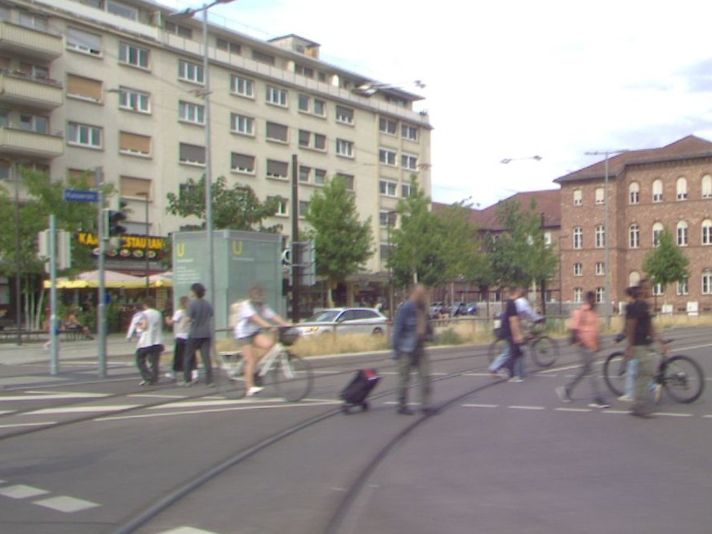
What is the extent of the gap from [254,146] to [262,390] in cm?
5032

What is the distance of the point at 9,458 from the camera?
8372mm

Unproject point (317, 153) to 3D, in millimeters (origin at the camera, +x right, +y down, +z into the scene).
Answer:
(-2885, -8893, 66324)

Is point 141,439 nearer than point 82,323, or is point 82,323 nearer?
point 141,439

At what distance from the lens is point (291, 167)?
2526 inches

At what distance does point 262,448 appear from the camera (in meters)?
8.76

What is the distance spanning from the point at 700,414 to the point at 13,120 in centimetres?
4666

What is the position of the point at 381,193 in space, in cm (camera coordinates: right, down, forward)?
(253, -633, 7162)

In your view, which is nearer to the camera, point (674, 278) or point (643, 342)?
point (643, 342)

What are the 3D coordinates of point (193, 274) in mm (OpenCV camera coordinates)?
(-6376, 318, 33555)

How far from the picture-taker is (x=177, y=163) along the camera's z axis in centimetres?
5681

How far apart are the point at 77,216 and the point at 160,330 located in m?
21.7

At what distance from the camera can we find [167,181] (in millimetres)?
56147

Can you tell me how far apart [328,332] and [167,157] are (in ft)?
115

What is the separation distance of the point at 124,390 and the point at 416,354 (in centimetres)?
654

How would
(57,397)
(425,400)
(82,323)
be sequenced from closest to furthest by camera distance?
(425,400) → (57,397) → (82,323)

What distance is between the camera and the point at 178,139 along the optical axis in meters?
56.9

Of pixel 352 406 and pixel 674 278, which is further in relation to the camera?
pixel 674 278

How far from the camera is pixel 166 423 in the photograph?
34.6 feet

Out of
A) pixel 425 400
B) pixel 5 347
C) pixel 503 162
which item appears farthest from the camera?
pixel 5 347

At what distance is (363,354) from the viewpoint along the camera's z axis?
2287cm

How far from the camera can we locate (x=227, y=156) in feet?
196

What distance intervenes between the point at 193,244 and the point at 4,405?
21.0 meters
